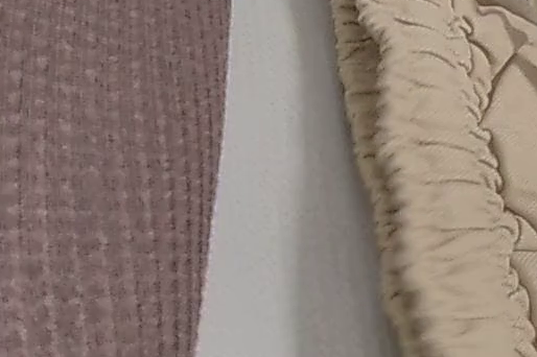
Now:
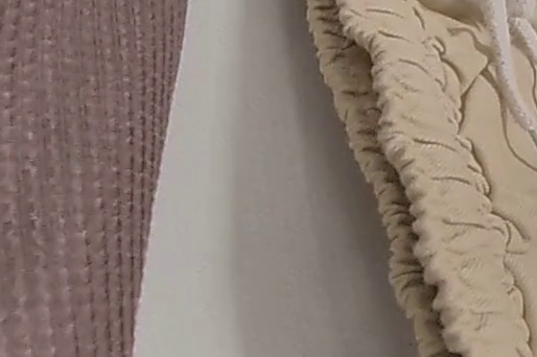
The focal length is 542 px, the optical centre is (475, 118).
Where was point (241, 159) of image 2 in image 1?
[311, 289]
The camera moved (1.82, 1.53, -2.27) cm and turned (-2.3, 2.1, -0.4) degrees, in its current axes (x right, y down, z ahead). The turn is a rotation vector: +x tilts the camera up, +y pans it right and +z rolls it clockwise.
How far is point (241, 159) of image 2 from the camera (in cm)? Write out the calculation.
Match in image 1: (311, 289)
Lens distortion: too large to triangulate
Depth ≈ 10.4 cm
